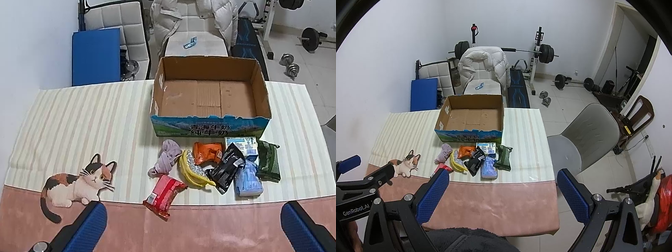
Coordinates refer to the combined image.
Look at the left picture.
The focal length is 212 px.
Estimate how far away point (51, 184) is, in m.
0.554
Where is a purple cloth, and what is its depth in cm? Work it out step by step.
Location: (166, 159)
Opposite edges: (157, 177), (175, 141)
Apparent span = sqrt((175 - 157)^2 + (177 - 141)^2) = 40 px
Actual span: about 10.9 cm
Depth = focal length * actual span / apparent span = 212 * 10.9 / 40 = 57.8 cm
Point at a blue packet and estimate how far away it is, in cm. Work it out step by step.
Location: (247, 180)
Opposite edges: (235, 179), (258, 177)
Apparent span = sqrt((258 - 235)^2 + (179 - 177)^2) = 23 px
Actual span: about 6.1 cm
Depth = focal length * actual span / apparent span = 212 * 6.1 / 23 = 56.2 cm
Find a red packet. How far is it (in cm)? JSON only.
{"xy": [164, 192], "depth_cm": 53.1}
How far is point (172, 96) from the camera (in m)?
0.706
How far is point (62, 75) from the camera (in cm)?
92.0
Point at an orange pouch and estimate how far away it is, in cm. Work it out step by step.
Location: (208, 151)
Opposite edges: (192, 153), (222, 154)
Apparent span = sqrt((222 - 192)^2 + (154 - 153)^2) = 30 px
Actual span: about 8.3 cm
Depth = focal length * actual span / apparent span = 212 * 8.3 / 30 = 58.7 cm
